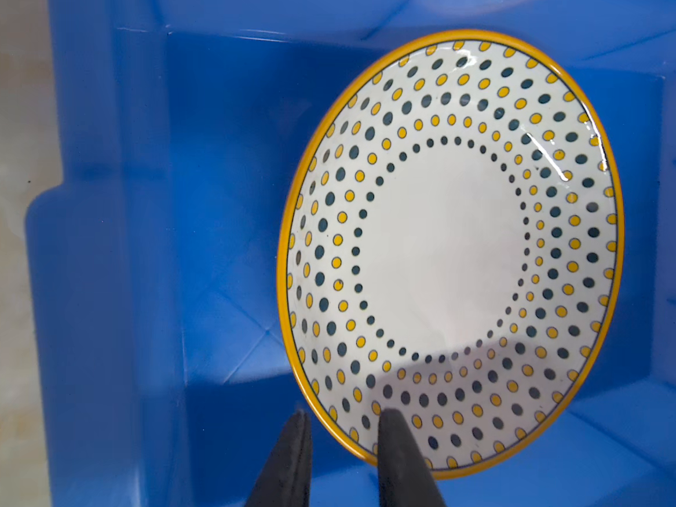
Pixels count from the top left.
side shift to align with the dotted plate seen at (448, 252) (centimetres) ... right 6.3
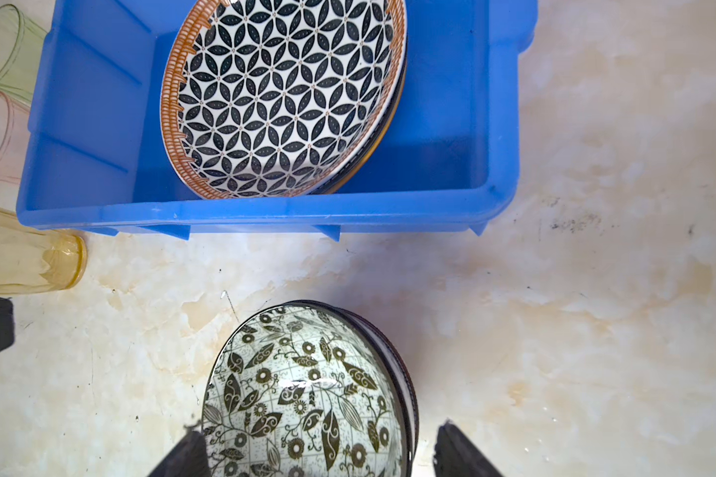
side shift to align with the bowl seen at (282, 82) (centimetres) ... left 2.7
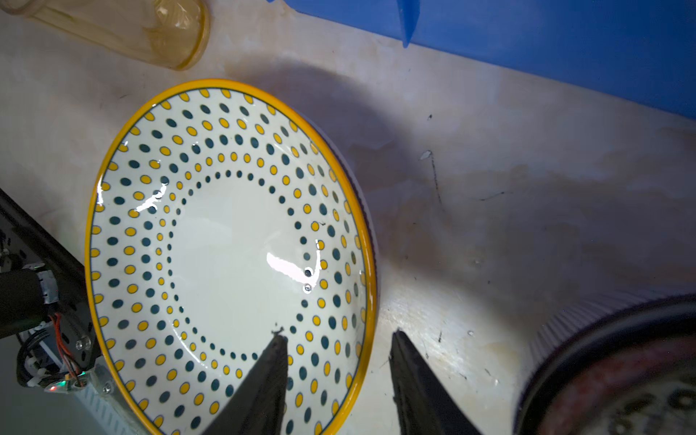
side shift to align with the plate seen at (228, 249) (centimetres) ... left 7.9
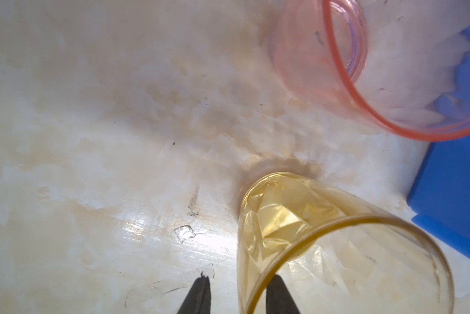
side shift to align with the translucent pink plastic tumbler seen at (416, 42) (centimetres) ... right 12.6
